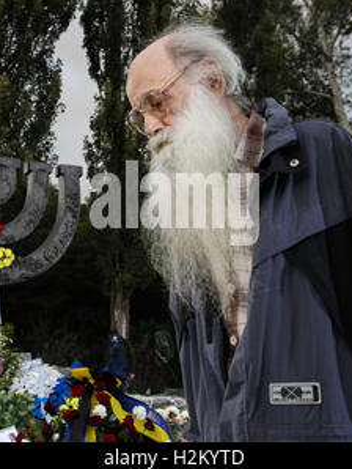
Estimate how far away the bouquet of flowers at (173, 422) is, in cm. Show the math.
Edges: (167, 404), (187, 441)
True span ≈ 20.9 cm
Span in pixels = √((187 − 167)² + (441 − 404)²) = 42 px
Focal length ≈ 590 px
Distance = focal length × true span / span in pixels = 590 × 20.9 / 42 = 293.6 cm
